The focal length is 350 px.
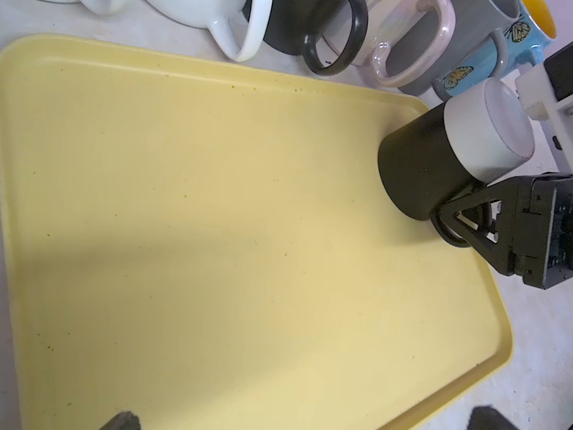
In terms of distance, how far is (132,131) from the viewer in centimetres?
22.2

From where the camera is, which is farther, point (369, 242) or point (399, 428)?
point (369, 242)

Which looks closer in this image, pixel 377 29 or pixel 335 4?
pixel 335 4

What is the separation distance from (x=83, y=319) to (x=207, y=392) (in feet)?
0.240

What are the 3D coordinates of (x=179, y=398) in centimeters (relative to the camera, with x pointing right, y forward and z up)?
(-5.7, 18.6, -9.2)

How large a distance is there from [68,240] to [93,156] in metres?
0.048

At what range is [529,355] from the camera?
0.362 m

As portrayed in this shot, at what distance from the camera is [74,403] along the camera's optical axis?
0.165 metres

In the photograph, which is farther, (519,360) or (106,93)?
(519,360)

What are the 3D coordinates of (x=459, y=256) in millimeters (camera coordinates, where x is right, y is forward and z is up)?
(178, 348, -40)

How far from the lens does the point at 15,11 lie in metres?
0.216

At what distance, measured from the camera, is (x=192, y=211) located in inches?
8.82

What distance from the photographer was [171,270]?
0.206 m

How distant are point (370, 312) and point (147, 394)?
0.539 ft

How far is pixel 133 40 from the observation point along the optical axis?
248 millimetres

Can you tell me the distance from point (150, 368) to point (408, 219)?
245 mm

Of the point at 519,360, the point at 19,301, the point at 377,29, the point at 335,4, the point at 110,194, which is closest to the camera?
the point at 19,301

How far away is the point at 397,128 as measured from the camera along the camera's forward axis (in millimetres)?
364

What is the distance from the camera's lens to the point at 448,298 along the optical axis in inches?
12.54

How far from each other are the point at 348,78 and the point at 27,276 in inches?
11.95

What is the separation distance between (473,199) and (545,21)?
0.845 ft

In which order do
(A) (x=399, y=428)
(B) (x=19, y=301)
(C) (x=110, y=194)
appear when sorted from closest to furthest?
(B) (x=19, y=301) → (C) (x=110, y=194) → (A) (x=399, y=428)

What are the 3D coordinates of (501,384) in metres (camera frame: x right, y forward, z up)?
(0.209, 0.323, -0.154)
